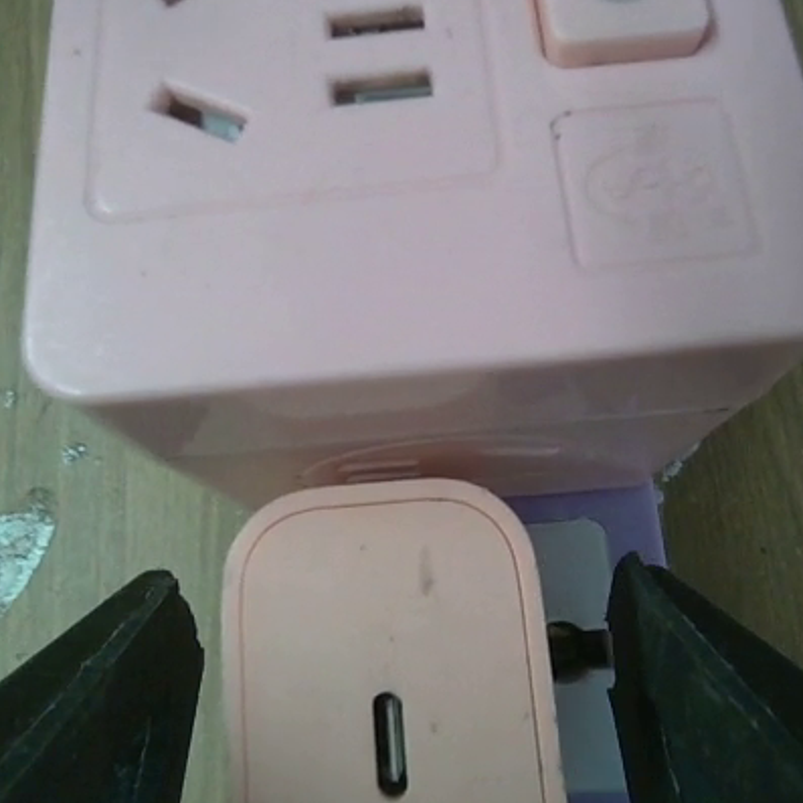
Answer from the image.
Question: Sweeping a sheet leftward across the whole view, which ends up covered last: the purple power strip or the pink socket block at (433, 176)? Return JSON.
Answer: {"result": "the pink socket block"}

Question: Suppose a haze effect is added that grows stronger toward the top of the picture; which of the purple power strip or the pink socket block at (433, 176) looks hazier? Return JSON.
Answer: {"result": "the pink socket block"}

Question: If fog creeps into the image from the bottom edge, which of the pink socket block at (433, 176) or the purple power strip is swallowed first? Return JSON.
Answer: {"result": "the purple power strip"}

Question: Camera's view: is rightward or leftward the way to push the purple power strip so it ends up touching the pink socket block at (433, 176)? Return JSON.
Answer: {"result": "leftward"}

